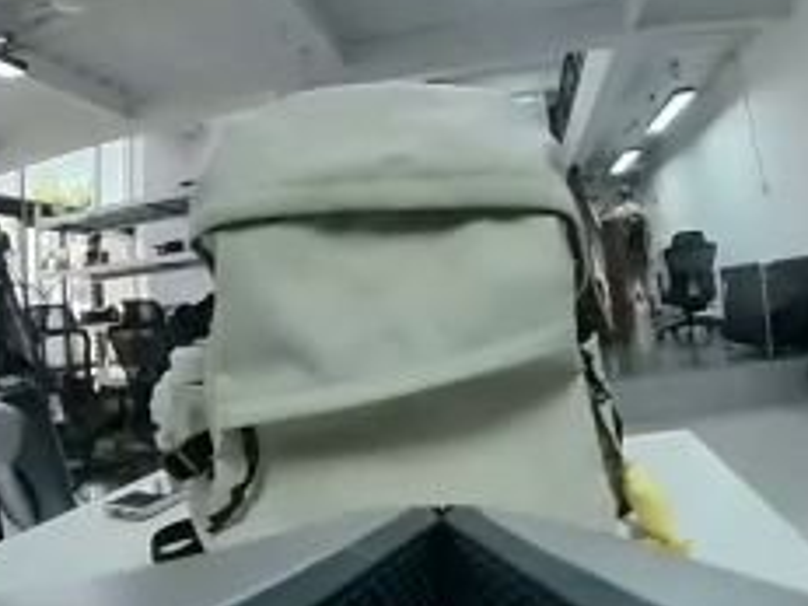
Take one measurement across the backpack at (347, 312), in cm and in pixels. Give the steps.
Physical size ≈ 23.4 cm
Endpoints: (211, 320), (574, 300)
Size in the image = sqrt((574 - 211)^2 + (320 - 300)^2) = 364 px
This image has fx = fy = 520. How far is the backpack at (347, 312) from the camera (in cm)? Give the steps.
Depth = focal length * physical size / size in the image = 520 * 23.4 / 364 = 33.4 cm
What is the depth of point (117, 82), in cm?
334.5
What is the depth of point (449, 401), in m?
0.324
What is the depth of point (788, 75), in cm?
323.2
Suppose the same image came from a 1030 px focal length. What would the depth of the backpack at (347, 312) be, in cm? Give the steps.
Depth = focal length * physical size / size in the image = 1030 * 23.4 / 364 = 66.2 cm
